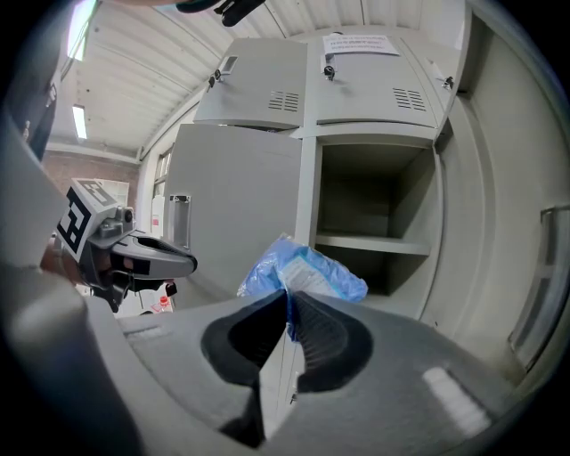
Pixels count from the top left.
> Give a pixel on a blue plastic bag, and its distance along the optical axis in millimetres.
x=305, y=270, 124 mm
